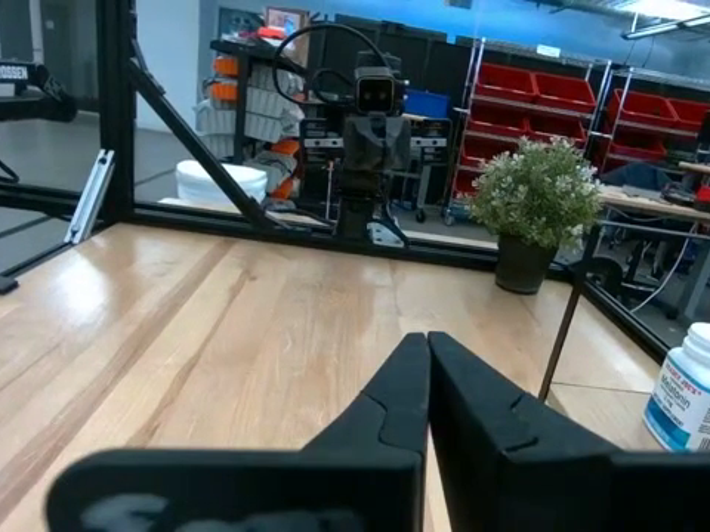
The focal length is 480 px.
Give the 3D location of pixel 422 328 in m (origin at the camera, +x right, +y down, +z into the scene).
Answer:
(0.077, 0.071, 0.540)

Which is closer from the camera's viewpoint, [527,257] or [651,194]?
[527,257]

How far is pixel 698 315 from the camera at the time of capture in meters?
3.048

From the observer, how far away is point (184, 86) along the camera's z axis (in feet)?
15.523

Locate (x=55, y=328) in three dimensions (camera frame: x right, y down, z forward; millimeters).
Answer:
(-269, 57, 443)

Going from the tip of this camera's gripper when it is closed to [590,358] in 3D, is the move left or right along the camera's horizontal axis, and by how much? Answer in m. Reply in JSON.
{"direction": "right", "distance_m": 0.251}

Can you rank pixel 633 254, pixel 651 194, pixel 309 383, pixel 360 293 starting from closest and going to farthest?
pixel 309 383 < pixel 360 293 < pixel 651 194 < pixel 633 254

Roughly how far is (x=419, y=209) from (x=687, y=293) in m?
2.459

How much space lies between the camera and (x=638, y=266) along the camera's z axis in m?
3.483

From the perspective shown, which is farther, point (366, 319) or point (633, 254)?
point (633, 254)

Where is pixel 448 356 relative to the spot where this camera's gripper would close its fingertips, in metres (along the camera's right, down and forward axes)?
(0.002, -0.002, -0.019)

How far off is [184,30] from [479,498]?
208.94 inches

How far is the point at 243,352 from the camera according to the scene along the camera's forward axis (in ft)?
1.459

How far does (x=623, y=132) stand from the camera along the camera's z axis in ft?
15.322

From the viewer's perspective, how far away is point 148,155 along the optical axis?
14.221 ft

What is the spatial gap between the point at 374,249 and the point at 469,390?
68.6cm

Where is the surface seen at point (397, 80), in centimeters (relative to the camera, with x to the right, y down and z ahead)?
(5.1, -22.0, 56.8)

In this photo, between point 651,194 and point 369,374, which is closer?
point 369,374

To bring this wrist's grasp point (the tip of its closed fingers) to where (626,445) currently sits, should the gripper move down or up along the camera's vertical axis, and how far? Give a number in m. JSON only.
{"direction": "down", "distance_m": 0.102}

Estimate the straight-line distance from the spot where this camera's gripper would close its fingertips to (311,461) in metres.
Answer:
0.076

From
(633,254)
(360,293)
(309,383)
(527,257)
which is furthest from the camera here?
(633,254)

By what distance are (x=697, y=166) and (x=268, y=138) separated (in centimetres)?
312.3

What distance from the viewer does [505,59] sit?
14.751ft

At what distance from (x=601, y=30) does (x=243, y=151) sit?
3668mm

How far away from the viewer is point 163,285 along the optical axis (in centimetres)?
55.6

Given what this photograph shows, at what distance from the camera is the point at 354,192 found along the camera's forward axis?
73.5cm

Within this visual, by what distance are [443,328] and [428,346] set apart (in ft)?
1.518
